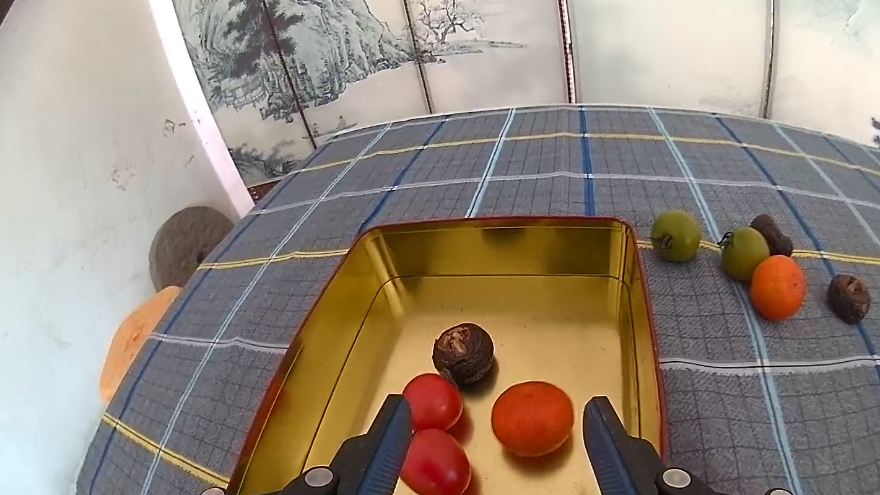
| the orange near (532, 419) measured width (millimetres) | 37 |
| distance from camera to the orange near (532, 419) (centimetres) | 15.6 |
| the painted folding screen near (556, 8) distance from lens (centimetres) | 64.9 |
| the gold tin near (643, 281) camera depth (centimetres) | 17.4 |
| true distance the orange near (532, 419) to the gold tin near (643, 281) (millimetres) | 83 |
